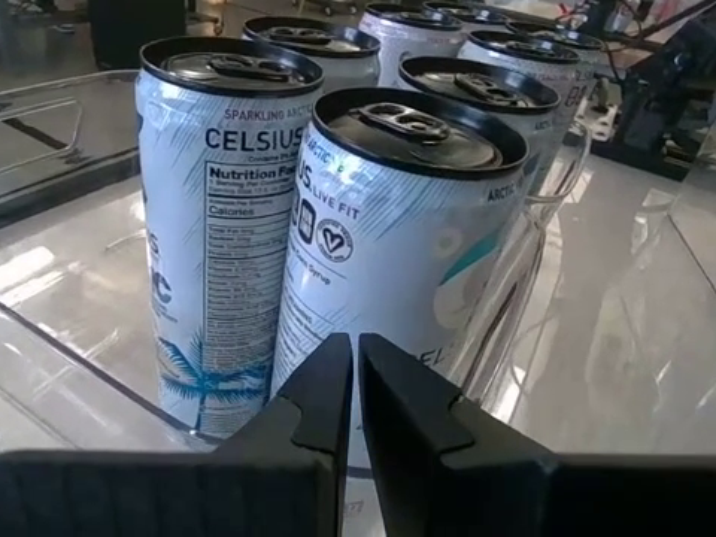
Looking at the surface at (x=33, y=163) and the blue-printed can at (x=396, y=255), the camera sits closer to the blue-printed can at (x=396, y=255).
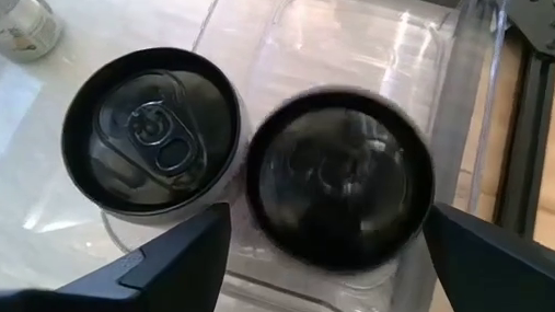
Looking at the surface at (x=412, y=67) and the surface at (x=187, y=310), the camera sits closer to the surface at (x=187, y=310).
